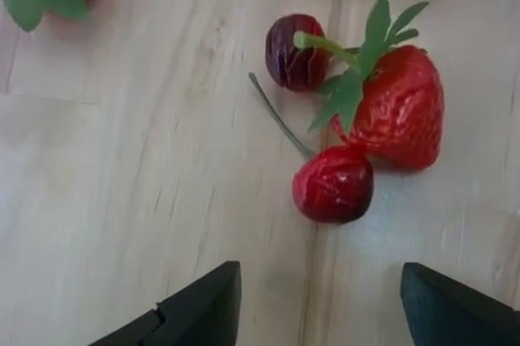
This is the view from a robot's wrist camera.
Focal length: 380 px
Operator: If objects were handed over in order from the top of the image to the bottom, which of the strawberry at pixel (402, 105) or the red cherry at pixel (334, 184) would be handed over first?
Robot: the strawberry
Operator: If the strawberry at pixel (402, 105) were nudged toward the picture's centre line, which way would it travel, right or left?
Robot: left
